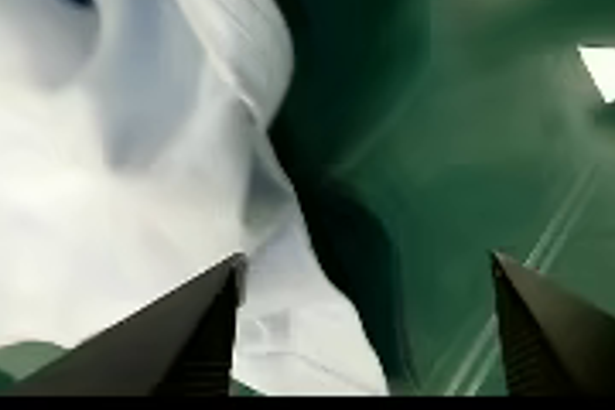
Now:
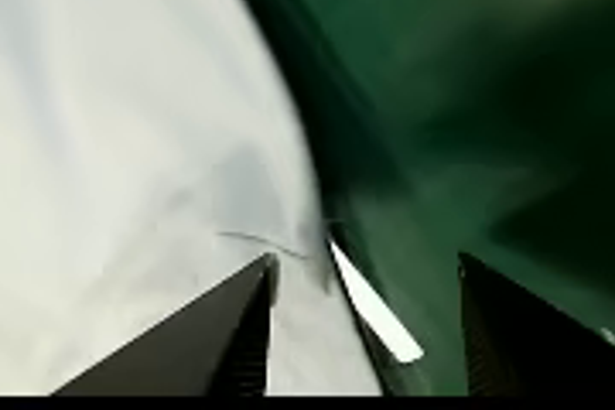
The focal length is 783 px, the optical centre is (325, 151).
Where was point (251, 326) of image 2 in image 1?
on the gripper
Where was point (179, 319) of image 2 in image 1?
on the gripper
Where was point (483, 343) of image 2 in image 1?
on the gripper
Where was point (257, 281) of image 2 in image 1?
on the gripper
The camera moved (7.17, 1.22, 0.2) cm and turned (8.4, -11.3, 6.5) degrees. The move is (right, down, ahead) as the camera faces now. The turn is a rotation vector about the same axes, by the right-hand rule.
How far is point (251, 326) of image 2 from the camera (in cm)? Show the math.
Same point in image 1: it moves with the camera, so can't triangulate
Estimated depth ≈ 16.9 cm
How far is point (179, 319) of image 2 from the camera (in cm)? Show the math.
Same point in image 1: it moves with the camera, so can't triangulate
Estimated depth ≈ 15.5 cm
